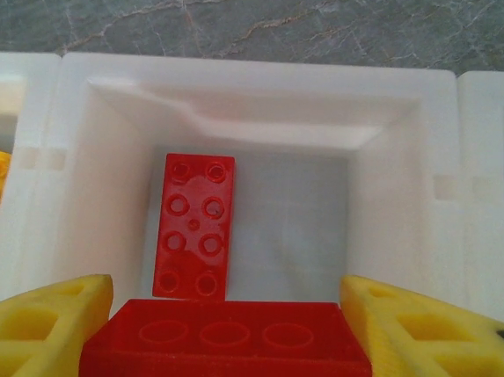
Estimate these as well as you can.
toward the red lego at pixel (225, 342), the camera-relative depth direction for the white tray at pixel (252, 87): closer
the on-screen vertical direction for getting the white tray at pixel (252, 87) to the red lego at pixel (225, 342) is down
